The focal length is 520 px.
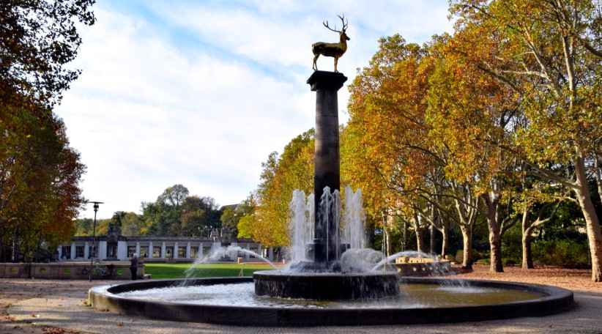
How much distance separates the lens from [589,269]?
36812mm

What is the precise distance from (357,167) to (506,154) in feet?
29.0

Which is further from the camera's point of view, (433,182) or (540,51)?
(433,182)

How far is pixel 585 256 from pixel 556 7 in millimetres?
24123

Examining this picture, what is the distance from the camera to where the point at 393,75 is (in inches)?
1331

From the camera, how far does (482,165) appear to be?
2689 cm

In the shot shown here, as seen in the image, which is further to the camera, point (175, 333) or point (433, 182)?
point (433, 182)

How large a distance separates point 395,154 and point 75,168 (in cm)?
3050

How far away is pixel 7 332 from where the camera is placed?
32.4 feet

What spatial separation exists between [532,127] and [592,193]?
68.2ft

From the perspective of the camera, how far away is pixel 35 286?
23094 mm

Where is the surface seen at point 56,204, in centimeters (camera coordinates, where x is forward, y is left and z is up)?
(4059, 1920, -296)

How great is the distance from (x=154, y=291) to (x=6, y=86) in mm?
7967

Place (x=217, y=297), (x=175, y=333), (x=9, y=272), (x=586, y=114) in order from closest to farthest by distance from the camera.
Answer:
(x=175, y=333) < (x=217, y=297) < (x=586, y=114) < (x=9, y=272)

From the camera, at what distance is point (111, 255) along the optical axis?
77938mm

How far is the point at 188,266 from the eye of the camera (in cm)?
5694

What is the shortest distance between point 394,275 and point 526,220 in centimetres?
2353

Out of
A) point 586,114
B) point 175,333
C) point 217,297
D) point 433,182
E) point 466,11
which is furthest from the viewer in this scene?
point 433,182

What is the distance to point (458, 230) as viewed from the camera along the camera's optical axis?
54.3 m

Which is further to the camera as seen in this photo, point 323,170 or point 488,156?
point 488,156

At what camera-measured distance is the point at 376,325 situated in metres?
10.3

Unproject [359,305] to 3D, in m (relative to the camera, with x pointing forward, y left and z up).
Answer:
(13.04, -1.49, -3.49)

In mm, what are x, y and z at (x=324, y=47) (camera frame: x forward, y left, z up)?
(18531, -854, 4270)
